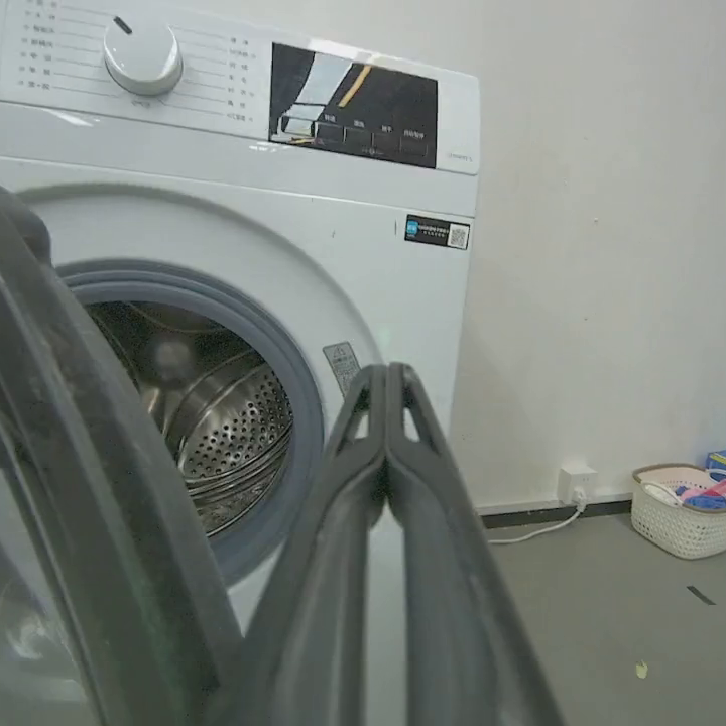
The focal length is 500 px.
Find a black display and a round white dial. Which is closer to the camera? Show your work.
Black display: at (350, 107), depth ~ 42.1 cm
Round white dial: at (140, 43), depth ~ 35.4 cm
Depths: 35.4 < 42.1
Answer: round white dial
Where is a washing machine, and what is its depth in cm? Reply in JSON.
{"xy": [117, 213], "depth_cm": 38.9}
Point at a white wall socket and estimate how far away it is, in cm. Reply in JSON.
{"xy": [579, 477], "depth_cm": 128.7}
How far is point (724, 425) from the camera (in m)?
1.43
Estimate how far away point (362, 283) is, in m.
0.45
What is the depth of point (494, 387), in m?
1.17
